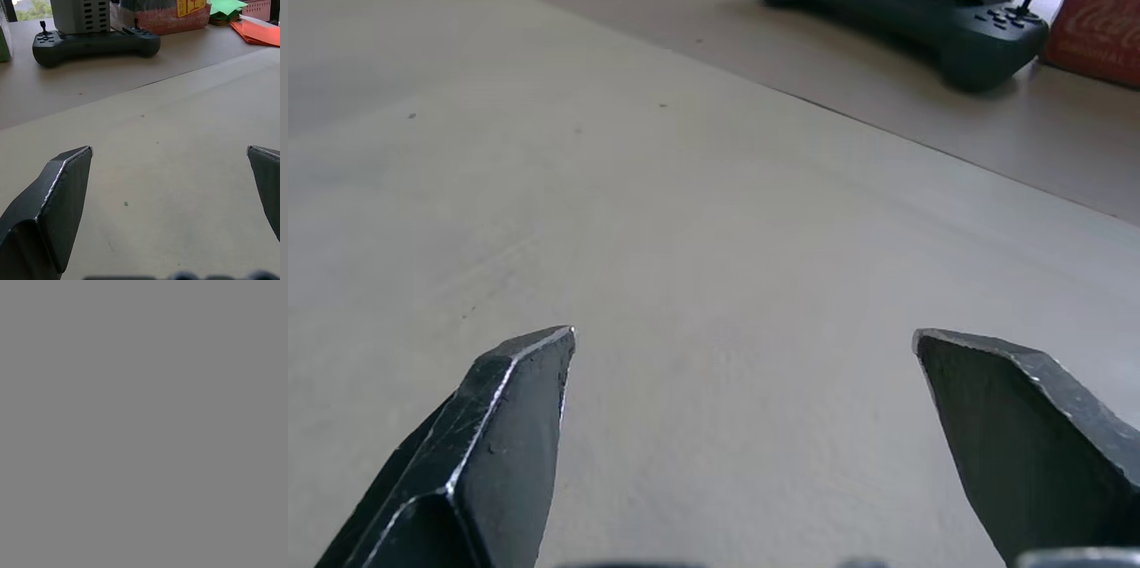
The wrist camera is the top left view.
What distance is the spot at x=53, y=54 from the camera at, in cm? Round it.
34 centimeters
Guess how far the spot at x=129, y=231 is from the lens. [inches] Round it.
6 inches
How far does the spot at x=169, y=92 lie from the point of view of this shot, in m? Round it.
0.30 meters
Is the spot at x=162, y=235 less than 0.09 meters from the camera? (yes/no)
no
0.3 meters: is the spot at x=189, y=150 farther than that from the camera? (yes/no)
no
